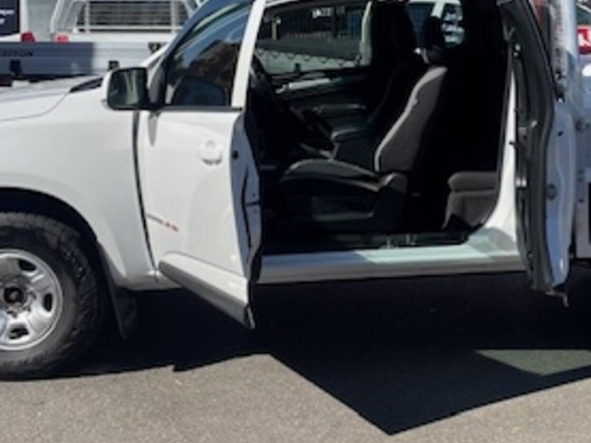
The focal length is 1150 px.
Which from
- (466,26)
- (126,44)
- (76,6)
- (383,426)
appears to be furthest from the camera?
(76,6)

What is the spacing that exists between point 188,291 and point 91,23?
29.7ft

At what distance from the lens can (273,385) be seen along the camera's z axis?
5.48 meters

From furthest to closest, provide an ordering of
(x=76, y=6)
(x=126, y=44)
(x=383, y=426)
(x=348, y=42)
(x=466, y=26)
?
(x=76, y=6), (x=126, y=44), (x=348, y=42), (x=466, y=26), (x=383, y=426)

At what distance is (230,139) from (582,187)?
1633mm

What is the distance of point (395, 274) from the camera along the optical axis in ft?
17.5

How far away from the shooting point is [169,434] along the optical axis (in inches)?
195

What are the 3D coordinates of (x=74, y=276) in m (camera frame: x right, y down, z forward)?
(-1.01, 0.25, 5.47)

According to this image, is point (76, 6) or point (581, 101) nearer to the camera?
point (581, 101)

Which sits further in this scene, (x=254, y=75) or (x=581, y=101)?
(x=254, y=75)

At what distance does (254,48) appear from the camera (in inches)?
212

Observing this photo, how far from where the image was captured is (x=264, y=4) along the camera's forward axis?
520 cm

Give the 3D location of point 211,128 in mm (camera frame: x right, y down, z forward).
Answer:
(-347, -389, 4841)

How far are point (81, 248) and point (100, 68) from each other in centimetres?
573

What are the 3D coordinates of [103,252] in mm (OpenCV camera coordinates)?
(-876, 137, 5461)

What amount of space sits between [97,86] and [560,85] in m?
2.27

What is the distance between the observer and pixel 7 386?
220 inches

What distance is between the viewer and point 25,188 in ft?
17.8

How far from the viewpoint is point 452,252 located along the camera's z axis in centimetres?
540

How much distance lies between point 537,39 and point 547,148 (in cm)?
47

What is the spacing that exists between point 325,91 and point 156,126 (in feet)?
7.50

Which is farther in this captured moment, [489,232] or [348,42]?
[348,42]

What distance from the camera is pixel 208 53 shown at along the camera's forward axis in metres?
5.39
